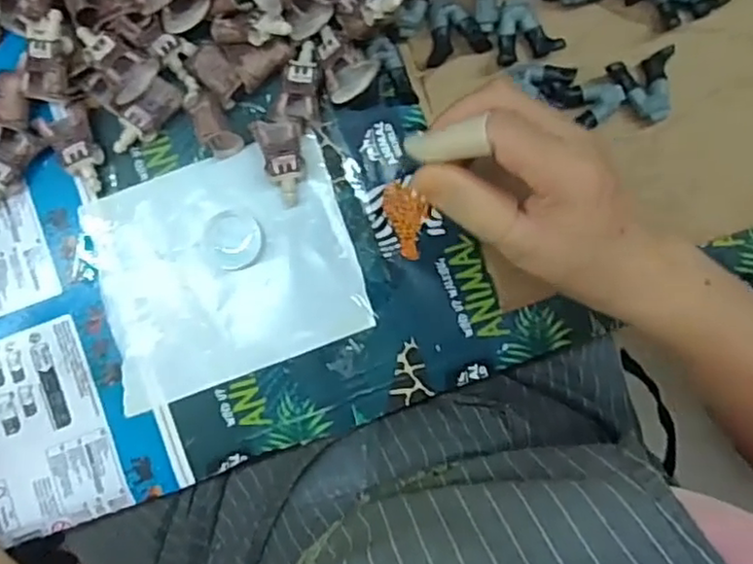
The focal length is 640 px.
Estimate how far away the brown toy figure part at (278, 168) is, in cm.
36.0
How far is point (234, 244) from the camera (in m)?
0.354
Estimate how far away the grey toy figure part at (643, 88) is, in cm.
36.3
